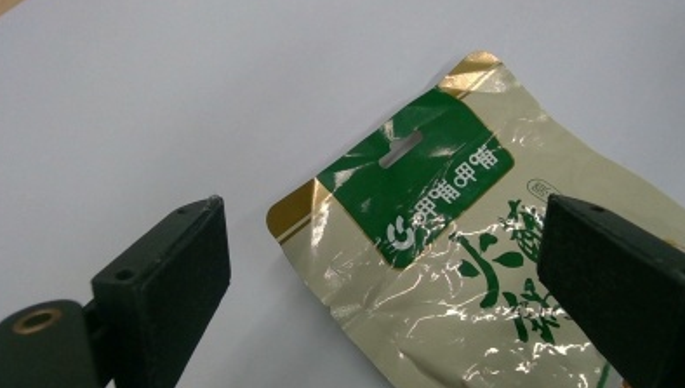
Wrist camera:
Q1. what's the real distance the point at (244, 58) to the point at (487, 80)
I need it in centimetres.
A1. 12.2

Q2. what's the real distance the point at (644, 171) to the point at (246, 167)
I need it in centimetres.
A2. 17.0

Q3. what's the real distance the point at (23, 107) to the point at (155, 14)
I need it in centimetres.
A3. 8.5

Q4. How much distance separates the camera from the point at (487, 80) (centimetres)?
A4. 16.8

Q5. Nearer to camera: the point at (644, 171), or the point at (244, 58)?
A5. point at (644, 171)

